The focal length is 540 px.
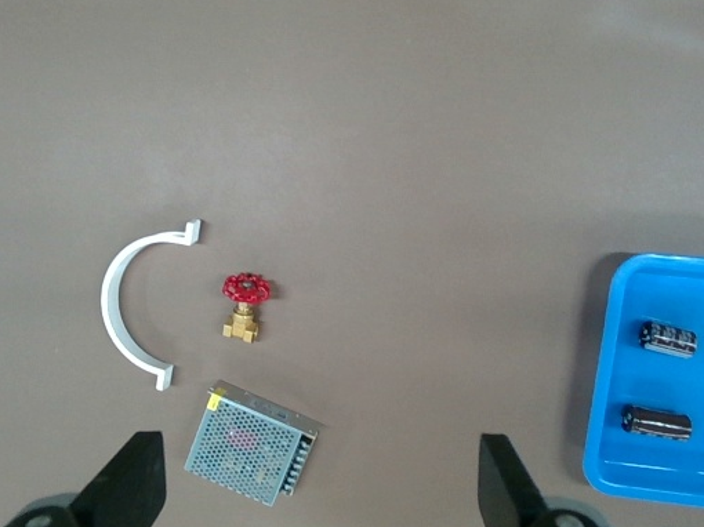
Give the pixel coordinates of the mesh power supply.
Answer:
(251, 443)

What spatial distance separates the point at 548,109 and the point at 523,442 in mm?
368

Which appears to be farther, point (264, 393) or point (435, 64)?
point (264, 393)

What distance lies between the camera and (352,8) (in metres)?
0.567

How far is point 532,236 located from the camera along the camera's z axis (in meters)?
0.577

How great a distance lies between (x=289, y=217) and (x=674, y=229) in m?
0.414

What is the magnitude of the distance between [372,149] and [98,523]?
1.661ft

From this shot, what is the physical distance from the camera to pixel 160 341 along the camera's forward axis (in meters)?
0.632

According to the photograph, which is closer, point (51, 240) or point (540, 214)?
point (540, 214)

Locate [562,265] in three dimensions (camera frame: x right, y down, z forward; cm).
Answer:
(22.8, 0.2, 57.7)

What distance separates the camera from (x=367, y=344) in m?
0.608

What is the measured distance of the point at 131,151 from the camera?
608mm

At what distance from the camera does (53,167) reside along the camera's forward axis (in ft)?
2.031

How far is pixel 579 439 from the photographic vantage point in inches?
23.57

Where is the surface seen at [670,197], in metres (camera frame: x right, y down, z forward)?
(0.336, -0.069, 0.559)

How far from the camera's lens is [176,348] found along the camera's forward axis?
24.85 inches

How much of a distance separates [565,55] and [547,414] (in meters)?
0.389
